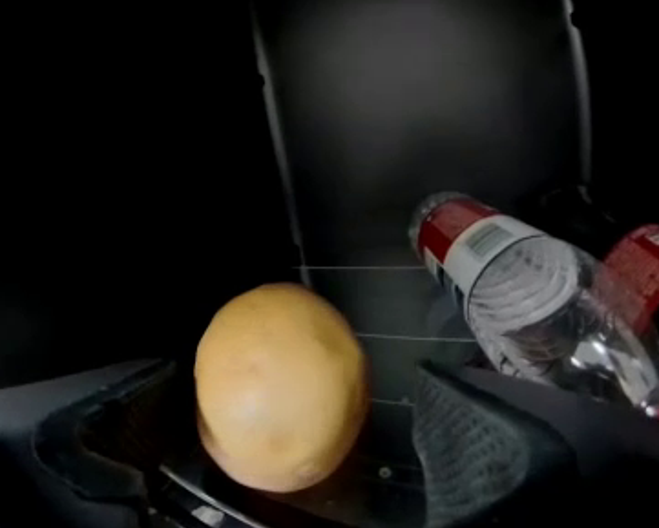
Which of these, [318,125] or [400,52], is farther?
[318,125]

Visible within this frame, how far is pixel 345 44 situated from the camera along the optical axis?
208 mm

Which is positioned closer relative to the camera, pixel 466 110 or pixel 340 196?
pixel 466 110

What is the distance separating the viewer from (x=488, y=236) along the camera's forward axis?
14.4 centimetres

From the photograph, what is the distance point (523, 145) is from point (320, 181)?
191 mm

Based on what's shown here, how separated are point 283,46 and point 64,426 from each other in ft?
1.029

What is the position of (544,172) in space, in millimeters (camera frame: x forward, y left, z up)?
(205, -189, 72)

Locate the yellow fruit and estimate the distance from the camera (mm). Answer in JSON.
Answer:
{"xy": [280, 388], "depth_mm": 73}

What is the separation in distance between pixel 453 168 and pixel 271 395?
23.5 centimetres

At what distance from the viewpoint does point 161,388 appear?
69mm

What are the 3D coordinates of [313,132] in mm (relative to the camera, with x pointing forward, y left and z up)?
(255, 14, 130)

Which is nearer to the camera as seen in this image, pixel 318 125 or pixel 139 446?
pixel 139 446

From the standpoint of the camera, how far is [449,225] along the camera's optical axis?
7.17 inches

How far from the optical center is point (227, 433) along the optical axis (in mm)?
72

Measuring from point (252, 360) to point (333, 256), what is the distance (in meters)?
0.235

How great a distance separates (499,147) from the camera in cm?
21.1

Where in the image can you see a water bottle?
(532, 296)

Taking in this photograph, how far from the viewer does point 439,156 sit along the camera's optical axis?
23.1cm

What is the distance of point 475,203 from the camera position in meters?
0.190
